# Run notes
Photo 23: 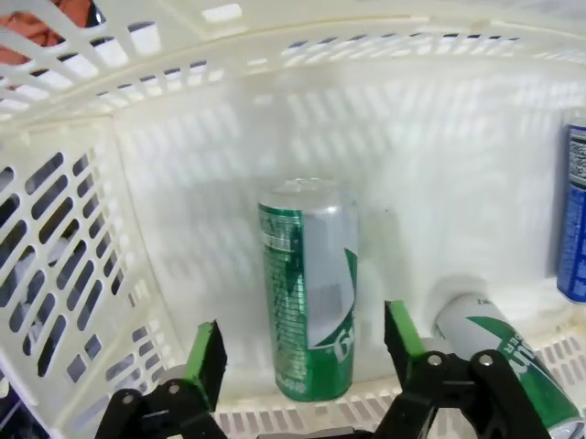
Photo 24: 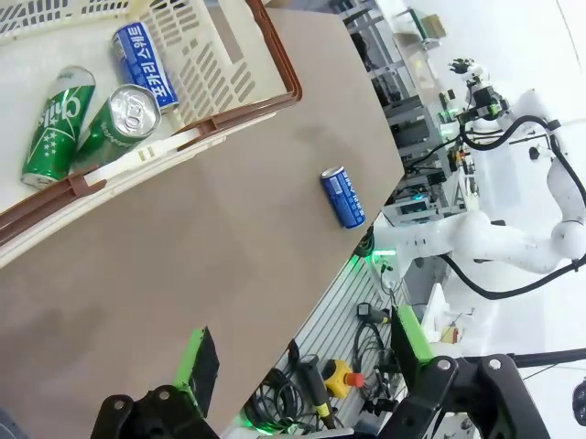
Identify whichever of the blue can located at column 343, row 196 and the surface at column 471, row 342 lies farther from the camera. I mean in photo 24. the surface at column 471, row 342
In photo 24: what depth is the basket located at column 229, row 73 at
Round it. 34 centimeters
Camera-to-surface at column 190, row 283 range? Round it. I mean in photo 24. 43 centimeters
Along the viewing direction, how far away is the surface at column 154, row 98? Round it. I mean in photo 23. 18 centimeters
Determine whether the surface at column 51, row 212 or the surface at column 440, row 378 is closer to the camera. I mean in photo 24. the surface at column 440, row 378
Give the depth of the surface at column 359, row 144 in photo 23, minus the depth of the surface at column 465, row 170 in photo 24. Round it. -259 centimeters
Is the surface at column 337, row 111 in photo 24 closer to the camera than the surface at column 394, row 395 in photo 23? no
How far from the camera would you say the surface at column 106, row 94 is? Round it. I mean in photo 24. 35 centimeters
